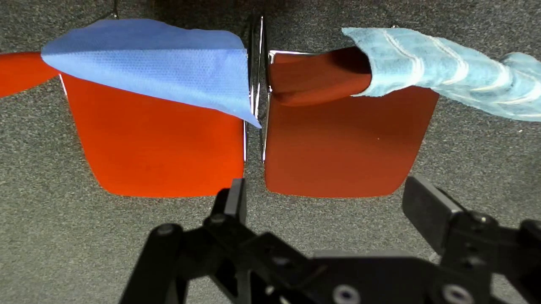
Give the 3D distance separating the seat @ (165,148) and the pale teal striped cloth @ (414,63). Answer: 25.1 in
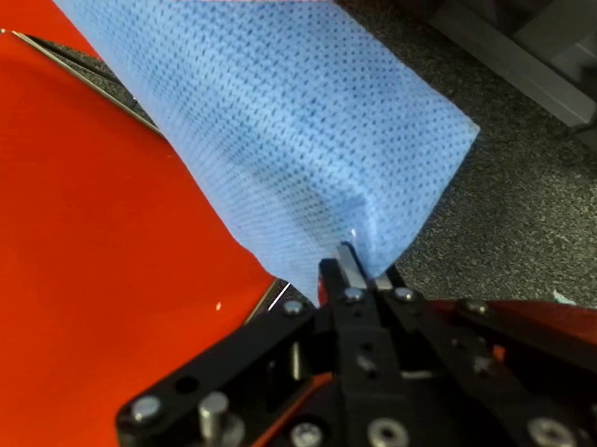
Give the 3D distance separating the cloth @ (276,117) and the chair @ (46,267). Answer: 17.0 in
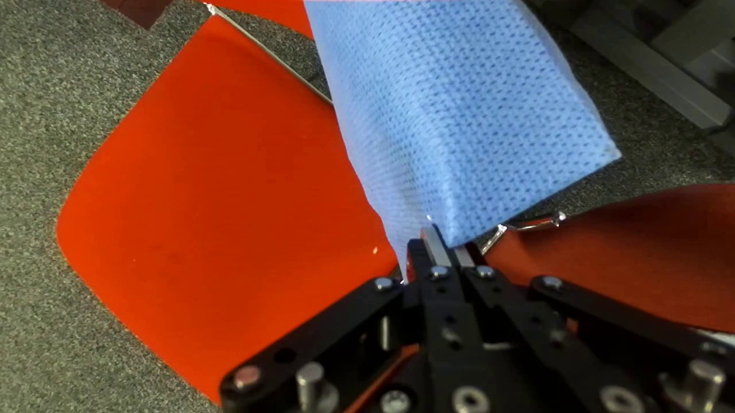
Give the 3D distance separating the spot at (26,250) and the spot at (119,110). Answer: 18.9 in
